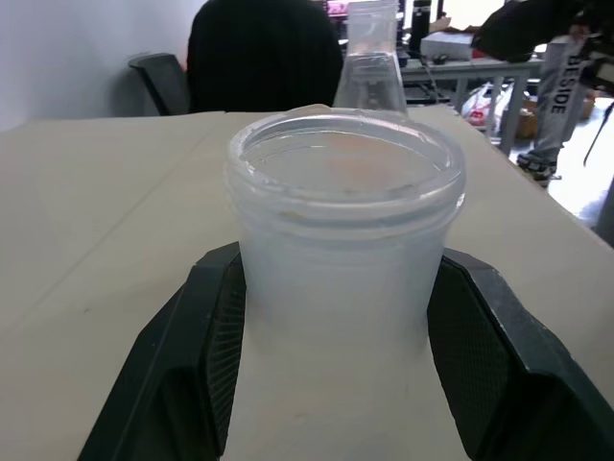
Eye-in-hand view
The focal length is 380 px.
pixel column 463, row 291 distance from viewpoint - 7.2 centimeters
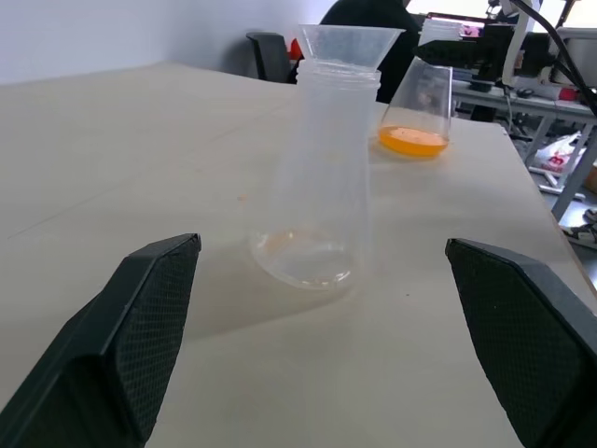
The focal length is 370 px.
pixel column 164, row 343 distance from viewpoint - 7.5 centimeters
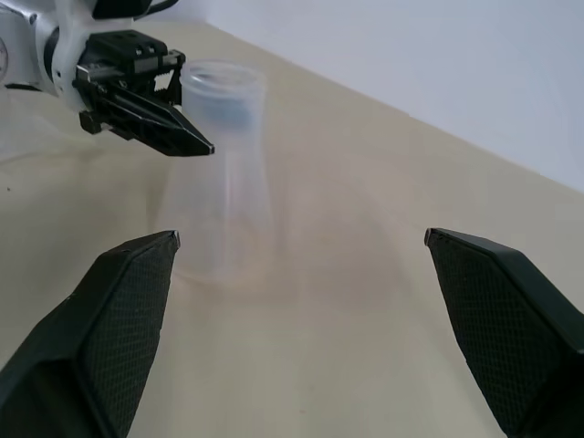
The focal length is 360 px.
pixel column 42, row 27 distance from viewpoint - 21.7 centimeters
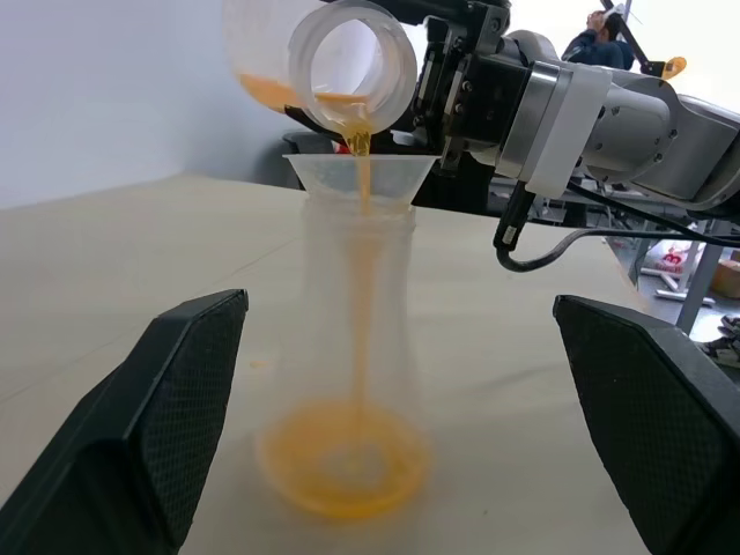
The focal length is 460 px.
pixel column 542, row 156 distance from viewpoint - 19.5 centimeters
